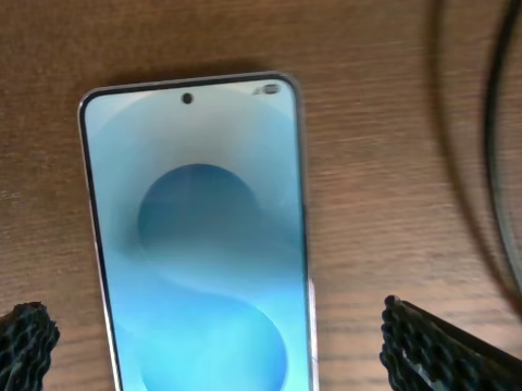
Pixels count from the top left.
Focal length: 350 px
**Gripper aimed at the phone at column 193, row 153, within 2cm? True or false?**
false

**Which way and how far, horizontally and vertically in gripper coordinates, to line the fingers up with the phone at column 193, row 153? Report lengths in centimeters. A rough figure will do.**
left 1cm; up 3cm

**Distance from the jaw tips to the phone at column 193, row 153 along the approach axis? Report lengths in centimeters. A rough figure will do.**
4cm

